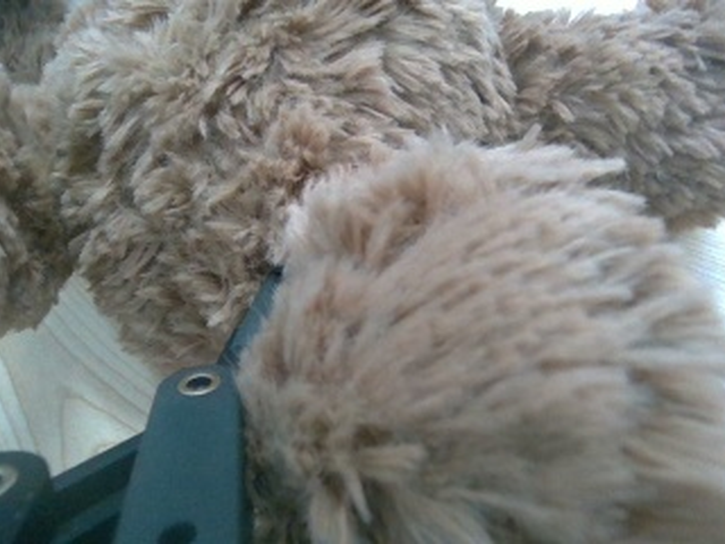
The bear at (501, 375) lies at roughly 59 mm from the camera.
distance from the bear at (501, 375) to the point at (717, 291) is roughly 139 mm
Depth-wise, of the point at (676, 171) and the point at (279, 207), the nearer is the point at (279, 207).
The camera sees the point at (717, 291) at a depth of 158 mm.
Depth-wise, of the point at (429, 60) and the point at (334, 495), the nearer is the point at (334, 495).
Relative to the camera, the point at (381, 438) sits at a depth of 61 mm.
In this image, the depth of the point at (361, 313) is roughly 70 mm.
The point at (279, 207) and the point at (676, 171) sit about 104 mm from each other.
